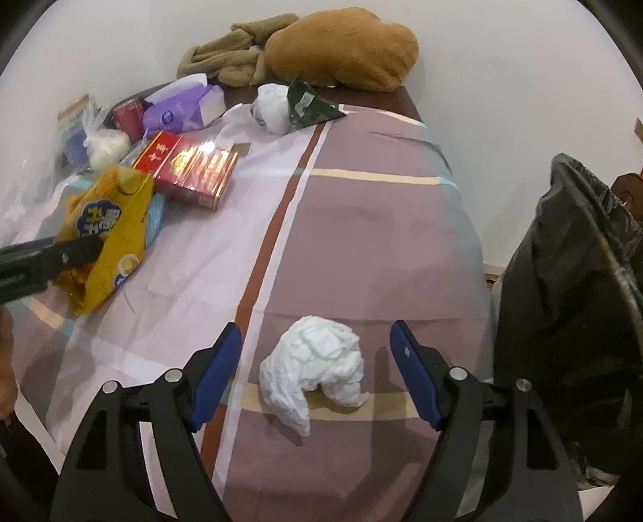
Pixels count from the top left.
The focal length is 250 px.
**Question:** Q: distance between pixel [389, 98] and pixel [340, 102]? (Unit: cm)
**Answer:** Looks like 14.7 cm.

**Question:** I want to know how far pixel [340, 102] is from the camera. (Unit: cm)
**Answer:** It's about 41.4 cm away.

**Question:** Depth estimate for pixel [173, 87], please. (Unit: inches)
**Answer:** It's about 11.4 in away.

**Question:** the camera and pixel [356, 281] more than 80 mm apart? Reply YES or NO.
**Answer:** YES

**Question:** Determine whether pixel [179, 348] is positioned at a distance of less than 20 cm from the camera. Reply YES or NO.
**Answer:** YES

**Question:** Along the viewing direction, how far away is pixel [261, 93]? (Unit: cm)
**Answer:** Somewhere near 25.8 cm.

